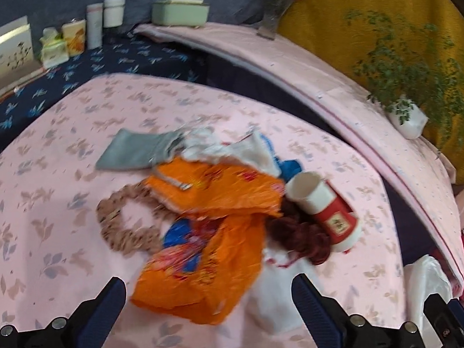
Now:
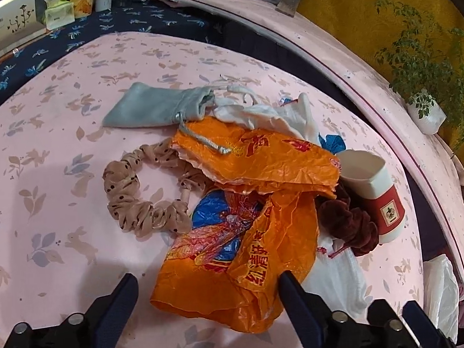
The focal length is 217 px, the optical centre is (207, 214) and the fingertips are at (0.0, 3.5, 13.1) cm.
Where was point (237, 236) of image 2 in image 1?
[198, 252]
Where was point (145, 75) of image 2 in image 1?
[130, 120]
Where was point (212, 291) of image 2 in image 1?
[176, 293]
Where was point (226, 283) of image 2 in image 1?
[185, 287]
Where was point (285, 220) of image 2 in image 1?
[237, 238]
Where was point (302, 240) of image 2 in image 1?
[253, 253]
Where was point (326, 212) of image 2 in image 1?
[273, 229]
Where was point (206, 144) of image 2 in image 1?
[170, 183]
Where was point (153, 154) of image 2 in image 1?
[134, 192]
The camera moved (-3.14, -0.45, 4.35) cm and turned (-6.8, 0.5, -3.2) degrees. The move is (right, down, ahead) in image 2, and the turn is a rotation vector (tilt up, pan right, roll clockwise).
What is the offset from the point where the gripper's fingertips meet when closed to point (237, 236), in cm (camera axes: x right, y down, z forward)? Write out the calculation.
In image 1: (198, 252)
Lens distortion: small
Corrected for the turn = (198, 252) rotated by (6.8, -0.5, 3.2) degrees = (195, 225)
Parallax in x = 195 - 237 = -42 px
Pixels from centre = 195 - 207 = -12 px
Depth = (focal length · move right - pixels from centre · move ahead) / parallax = (217 · (-3.14) - (-12) · 4.35) / (-42) = (-681.38 - (-52.2)) / (-42) = -629.18 / (-42) = 15.0 cm
Right of the camera = (x - centre x) · depth / focal length = (237 - 207) · 15.0 / 217 = 2.1 cm
Down from the camera = (y - centre y) · depth / focal length = (236 - 214) · 15.0 / 217 = 1.5 cm
Offset = (right, down, depth) - fingertips = (2.1, 1.5, 15.0) - (0.0, 3.5, 13.1) = (2.1, -2.0, 1.9) cm
Between the fingers? no
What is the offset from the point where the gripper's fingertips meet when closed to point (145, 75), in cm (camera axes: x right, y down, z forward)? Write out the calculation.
In image 1: (130, 120)
Lens distortion: large, but it mostly cancels out here
Corrected for the turn = (130, 120) rotated by (6.8, -0.5, 3.2) degrees = (129, 83)
Parallax in x = 129 - 145 = -16 px
Pixels from centre = 129 - 207 = -78 px
Depth = (focal length · move right - pixels from centre · move ahead) / parallax = (217 · (-3.14) - (-78) · 4.35) / (-16) = (-681.38 - (-339.3)) / (-16) = -342.08 / (-16) = 21.4 cm
Right of the camera ≈ -7.4 cm
Down from the camera ≈ -16.8 cm
Offset = (right, down, depth) - fingertips = (-7.4, -16.8, 21.4) - (0.0, 3.5, 13.1) = (-7.4, -20.3, 8.3) cm
Between the fingers? no
